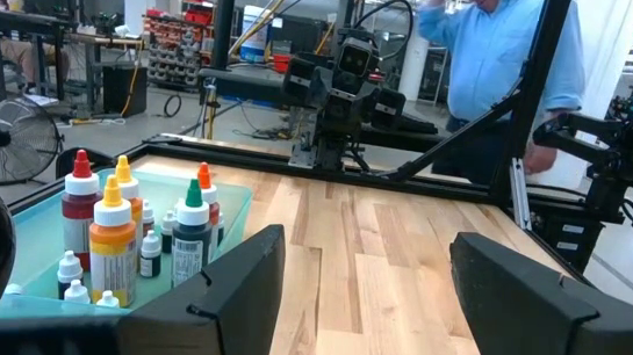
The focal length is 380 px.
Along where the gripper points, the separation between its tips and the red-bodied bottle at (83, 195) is 6.4 inches.
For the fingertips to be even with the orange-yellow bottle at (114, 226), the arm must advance 5.4 inches.
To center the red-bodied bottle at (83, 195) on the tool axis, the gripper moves 8.0 inches left and 2.1 inches down.
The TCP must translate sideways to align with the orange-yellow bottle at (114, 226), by 6.6 inches left.
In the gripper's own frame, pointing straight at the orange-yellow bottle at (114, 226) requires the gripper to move down.
